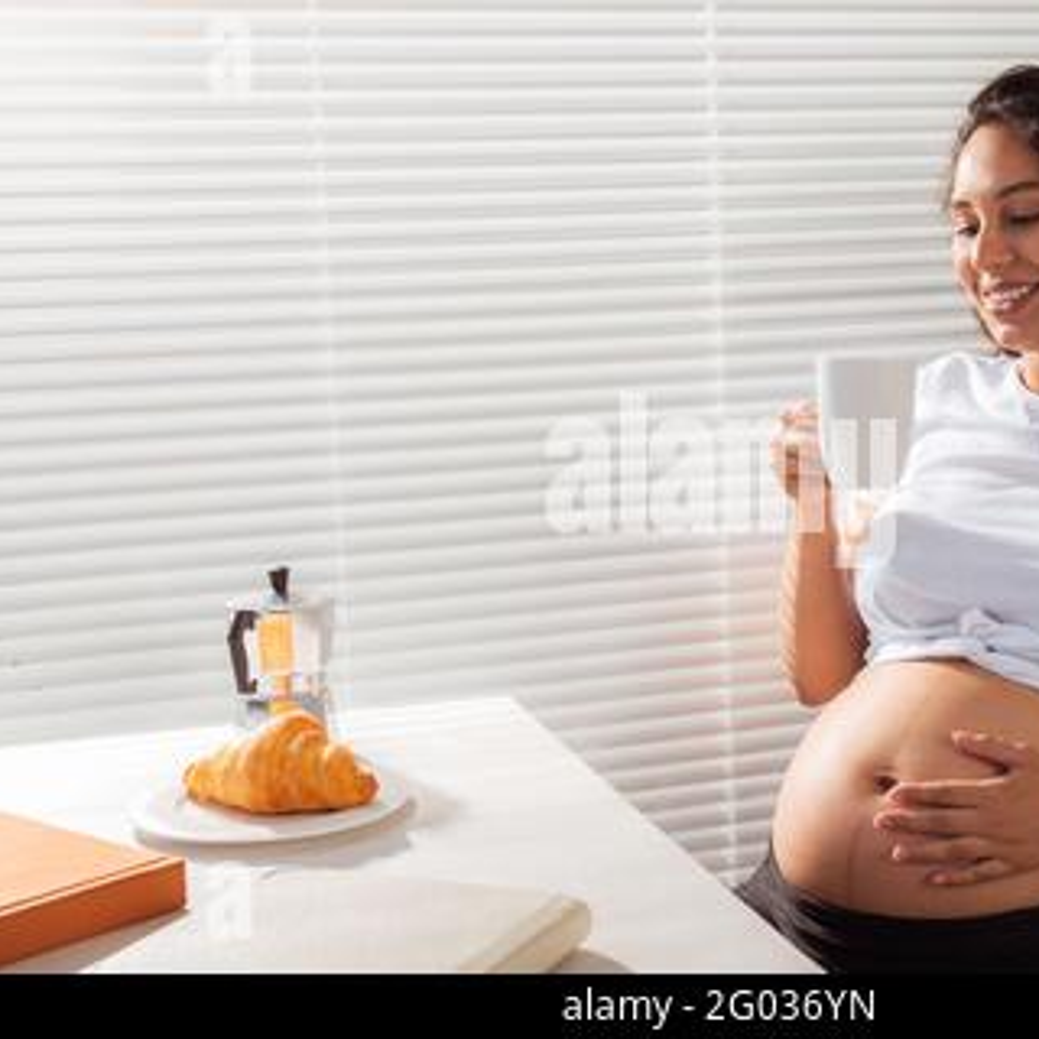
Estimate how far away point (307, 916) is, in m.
1.05
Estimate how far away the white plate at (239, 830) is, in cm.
132.0
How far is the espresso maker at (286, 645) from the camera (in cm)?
158.7
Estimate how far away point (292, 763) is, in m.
1.34
